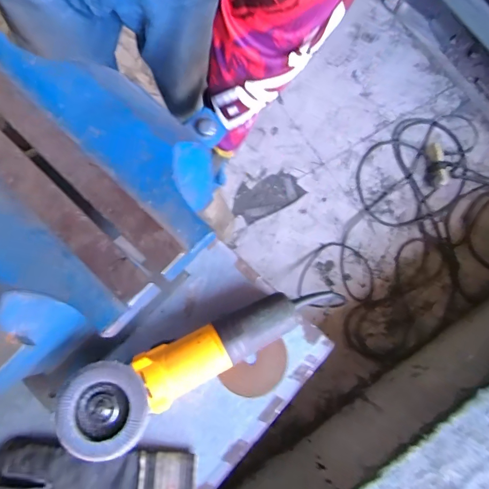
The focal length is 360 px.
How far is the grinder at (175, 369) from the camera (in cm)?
43.8
